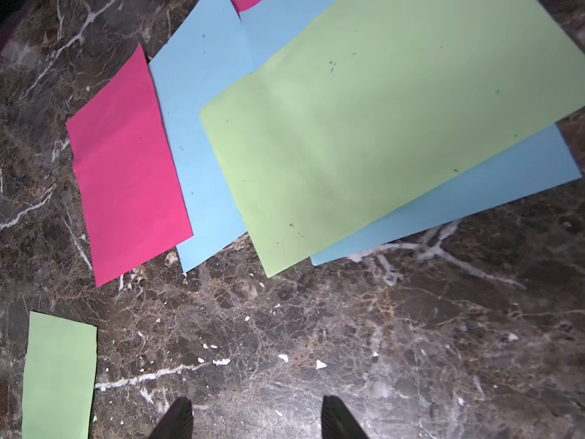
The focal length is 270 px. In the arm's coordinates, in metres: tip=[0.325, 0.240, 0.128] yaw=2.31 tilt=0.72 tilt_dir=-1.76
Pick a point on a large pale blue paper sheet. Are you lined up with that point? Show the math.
Large pale blue paper sheet: at (202, 60)
Where the gripper would land if lowered vertically: (330, 340)
Error right in the picture ≈ -0.113 m
Error up in the picture ≈ 0.234 m
Picture right, in the arm's axes = (cos(yaw), sin(yaw)) = (cos(2.31), sin(2.31)) = (-0.674, 0.739)
Picture up, in the arm's axes = (-sin(yaw), cos(yaw)) = (-0.739, -0.674)
Move = error right · picture right + error up · picture up = -0.113 · (-0.674, 0.739) + 0.234 · (-0.739, -0.674) = (-0.097, -0.241) m
Goal = tip + move = (0.325, 0.240) + (-0.097, -0.241) = (0.228, -0.001) m
Distance to move = √((-0.097)² + (-0.241)²) = 0.260 m
Lined up (within 0.02 m)? 0.260 ≥ 0.02, so no
